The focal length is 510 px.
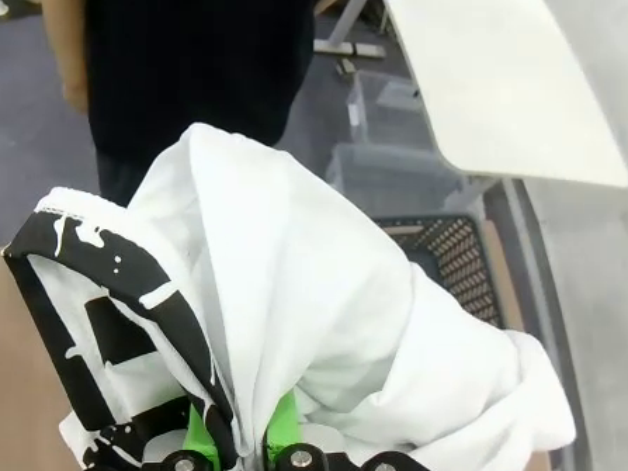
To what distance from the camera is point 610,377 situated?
1.670 m

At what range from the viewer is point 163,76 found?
0.637 meters

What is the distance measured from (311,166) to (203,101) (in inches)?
46.59

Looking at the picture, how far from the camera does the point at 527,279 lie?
2.025m

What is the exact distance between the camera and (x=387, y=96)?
2037 millimetres

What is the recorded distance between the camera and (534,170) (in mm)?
991

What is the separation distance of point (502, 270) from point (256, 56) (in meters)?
0.541

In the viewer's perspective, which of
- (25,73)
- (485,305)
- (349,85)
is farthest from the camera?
(349,85)

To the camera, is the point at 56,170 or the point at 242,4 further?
the point at 56,170

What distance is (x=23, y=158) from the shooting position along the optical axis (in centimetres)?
155.9

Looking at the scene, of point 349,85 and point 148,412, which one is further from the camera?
point 349,85

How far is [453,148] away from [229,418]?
2.944ft

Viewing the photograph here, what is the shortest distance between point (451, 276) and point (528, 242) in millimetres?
1478

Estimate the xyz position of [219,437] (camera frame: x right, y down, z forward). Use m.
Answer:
(-0.021, 0.046, 0.109)

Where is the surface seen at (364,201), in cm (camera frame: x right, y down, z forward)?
(18.0, -12.0, 180.9)

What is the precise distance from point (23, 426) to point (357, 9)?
6.349ft

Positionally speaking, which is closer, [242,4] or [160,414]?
[160,414]

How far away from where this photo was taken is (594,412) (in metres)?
1.720

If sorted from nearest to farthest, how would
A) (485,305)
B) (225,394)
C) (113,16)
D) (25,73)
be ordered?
(225,394) → (113,16) → (485,305) → (25,73)

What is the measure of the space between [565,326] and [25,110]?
226.0 centimetres

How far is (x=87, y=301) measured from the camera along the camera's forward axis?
0.402 ft

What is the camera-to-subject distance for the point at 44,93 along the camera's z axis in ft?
5.503

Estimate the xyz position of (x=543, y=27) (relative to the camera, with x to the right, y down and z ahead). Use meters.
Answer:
(0.644, -0.583, 1.253)
